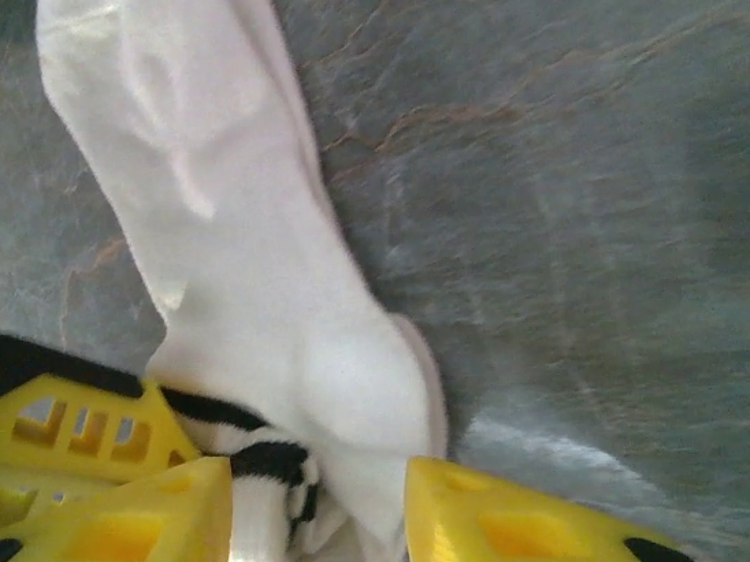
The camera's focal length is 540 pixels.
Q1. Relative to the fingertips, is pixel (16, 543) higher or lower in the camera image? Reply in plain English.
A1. In the camera image, pixel (16, 543) appears lower than the fingertips.

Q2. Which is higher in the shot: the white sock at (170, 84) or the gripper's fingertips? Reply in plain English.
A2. The white sock at (170, 84) is higher in the shot.

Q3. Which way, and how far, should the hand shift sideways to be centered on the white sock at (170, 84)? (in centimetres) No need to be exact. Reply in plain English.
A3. Lining my fingers up with the white sock at (170, 84) takes a sideways move of 4 cm to the left.

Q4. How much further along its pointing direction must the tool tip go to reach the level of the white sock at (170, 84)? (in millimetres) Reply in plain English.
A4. The white sock at (170, 84) lies ahead of the gripper tips, along the gripper axis, by 86 mm.

